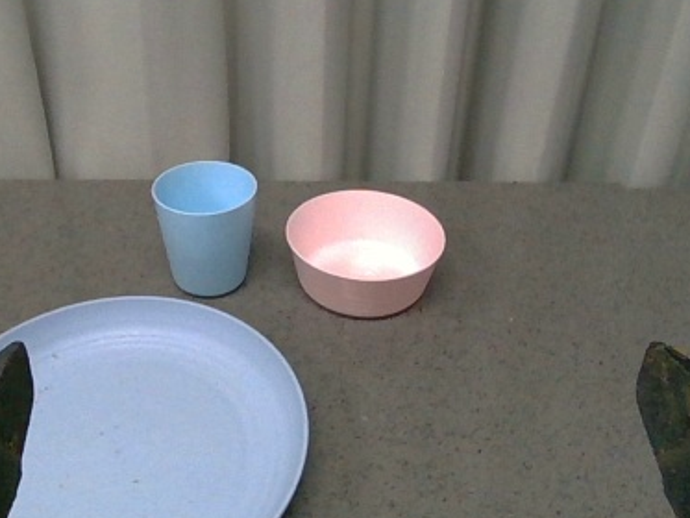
- How far do you reckon the blue cup at [206, 226] is from the spot at [154, 43]? [centimetres]
- 20.1cm
- Calculate the distance from the pink bowl at [365, 252] to the blue plate at [139, 454]. [centimetres]
- 25.5cm
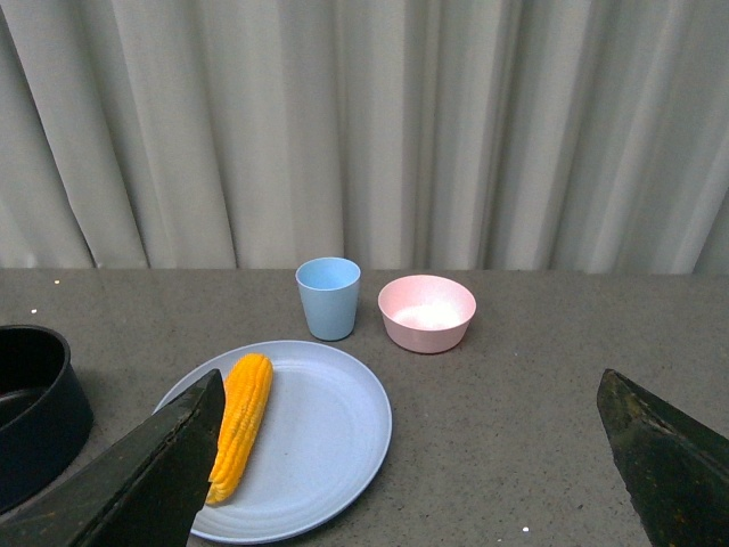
- How far do you reckon the spot at [400, 41] is from the spot at [27, 310]? [centimetres]
- 61.2cm
- Calculate the distance from the spot at [376, 405] to the spot at [513, 504]. [centimetres]
- 14.6cm
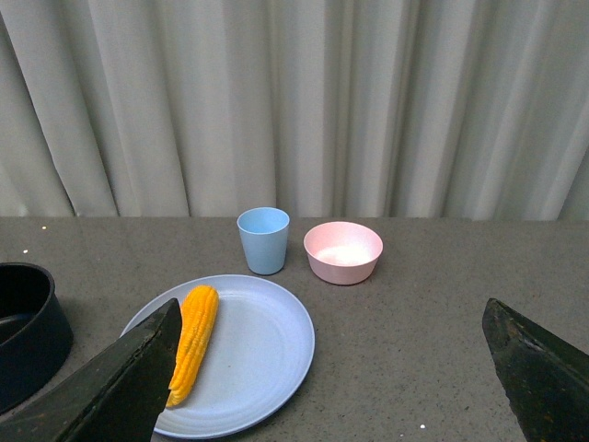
- How far do you reckon the spot at [532, 103] is from the plate at [258, 350]? [centimetres]
- 59.3cm
- Calculate the distance from the spot at [265, 46] to the spot at [92, 120]. [centimetres]
- 32.9cm
